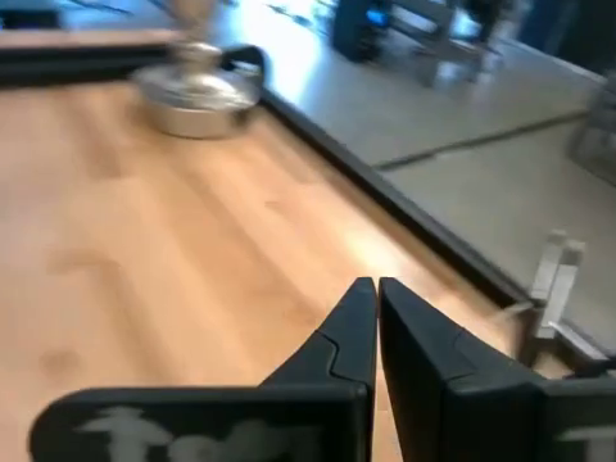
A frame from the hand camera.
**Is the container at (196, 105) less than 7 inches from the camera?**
No

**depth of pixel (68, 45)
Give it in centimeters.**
Close to 54.2 centimeters.

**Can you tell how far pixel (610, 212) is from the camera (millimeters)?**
Estimated at 2085 millimeters.

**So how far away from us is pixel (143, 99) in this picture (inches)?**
Maybe 17.9 inches.

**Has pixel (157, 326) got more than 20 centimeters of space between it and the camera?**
Yes

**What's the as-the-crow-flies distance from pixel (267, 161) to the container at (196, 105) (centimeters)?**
9.3 centimeters or so.

